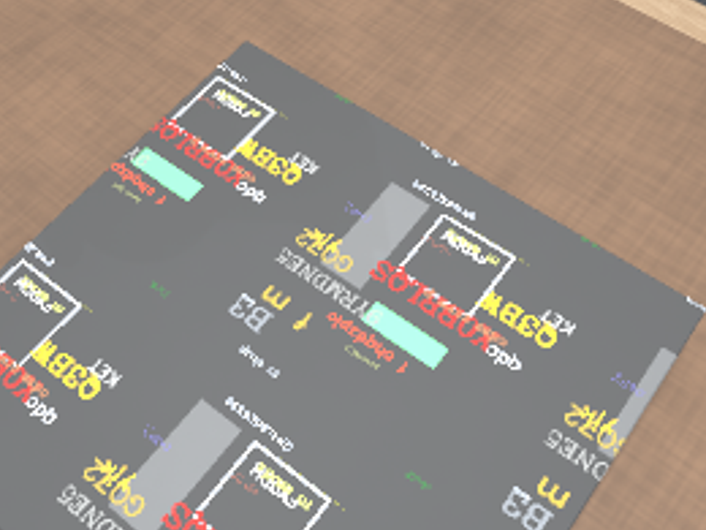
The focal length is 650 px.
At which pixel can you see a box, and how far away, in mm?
(291, 419), 227 mm

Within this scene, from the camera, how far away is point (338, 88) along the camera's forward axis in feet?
1.12

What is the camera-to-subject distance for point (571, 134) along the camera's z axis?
336mm

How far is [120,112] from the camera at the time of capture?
32.2 cm

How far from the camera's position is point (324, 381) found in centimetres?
23.6

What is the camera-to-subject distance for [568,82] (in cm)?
35.3

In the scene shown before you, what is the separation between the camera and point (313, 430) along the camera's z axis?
8.88 inches
